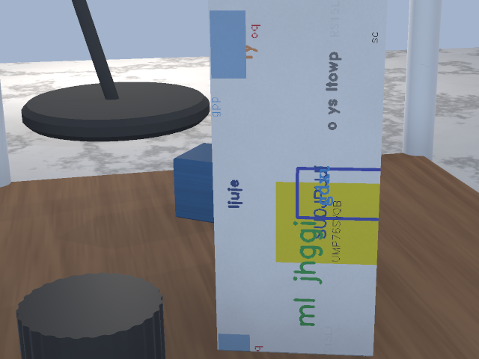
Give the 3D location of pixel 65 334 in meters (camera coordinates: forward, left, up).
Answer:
(0.270, 0.058, -0.052)

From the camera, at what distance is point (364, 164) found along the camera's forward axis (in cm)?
28.2

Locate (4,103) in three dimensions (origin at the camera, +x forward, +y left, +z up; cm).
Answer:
(78.5, 22.8, 7.4)

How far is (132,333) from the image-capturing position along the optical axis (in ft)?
0.902

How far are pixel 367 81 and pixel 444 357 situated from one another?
110mm

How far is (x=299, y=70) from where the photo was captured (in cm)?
27.4

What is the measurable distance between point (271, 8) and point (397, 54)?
0.783m

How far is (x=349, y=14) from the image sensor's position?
26.7cm

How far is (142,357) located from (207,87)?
58.2 centimetres

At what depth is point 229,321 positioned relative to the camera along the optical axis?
0.307 metres

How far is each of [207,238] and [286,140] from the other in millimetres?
148

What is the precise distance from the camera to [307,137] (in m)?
0.281

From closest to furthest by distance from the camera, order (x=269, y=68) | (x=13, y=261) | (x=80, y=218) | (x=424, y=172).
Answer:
(x=269, y=68), (x=13, y=261), (x=80, y=218), (x=424, y=172)

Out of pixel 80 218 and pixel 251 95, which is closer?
pixel 251 95

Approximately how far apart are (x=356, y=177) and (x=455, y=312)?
0.093 meters

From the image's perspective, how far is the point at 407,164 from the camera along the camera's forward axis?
53.7cm

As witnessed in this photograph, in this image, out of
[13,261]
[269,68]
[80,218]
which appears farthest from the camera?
[80,218]

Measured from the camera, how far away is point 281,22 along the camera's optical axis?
0.270m

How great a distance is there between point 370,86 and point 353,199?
0.041 m

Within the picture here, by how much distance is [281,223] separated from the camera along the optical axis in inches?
11.50

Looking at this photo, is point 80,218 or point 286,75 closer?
point 286,75

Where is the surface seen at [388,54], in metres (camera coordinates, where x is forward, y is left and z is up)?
(1.023, -0.189, 0.158)

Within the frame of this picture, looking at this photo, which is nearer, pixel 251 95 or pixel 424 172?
pixel 251 95
